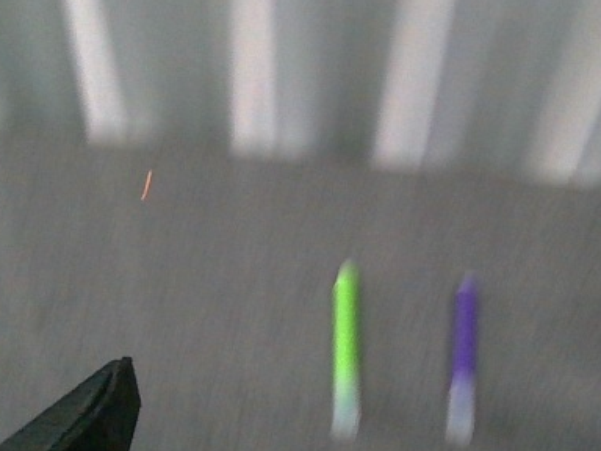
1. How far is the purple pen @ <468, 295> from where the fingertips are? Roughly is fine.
The gap is 0.39 m.
